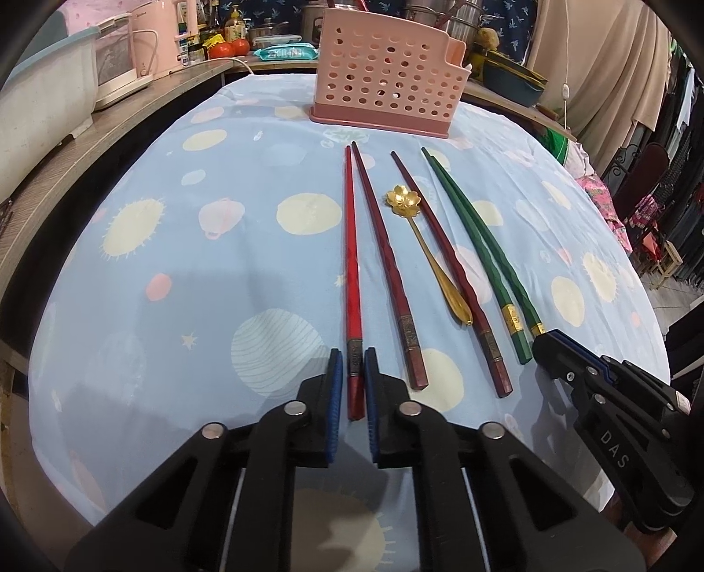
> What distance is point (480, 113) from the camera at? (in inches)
18.3 in
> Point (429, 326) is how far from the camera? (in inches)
5.8 in
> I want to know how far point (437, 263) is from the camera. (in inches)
6.9 in
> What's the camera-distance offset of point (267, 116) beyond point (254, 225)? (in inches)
4.1 in
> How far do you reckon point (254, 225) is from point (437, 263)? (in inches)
5.0 in
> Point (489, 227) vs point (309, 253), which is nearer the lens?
Point (309, 253)
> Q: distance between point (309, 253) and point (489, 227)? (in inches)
6.0 in
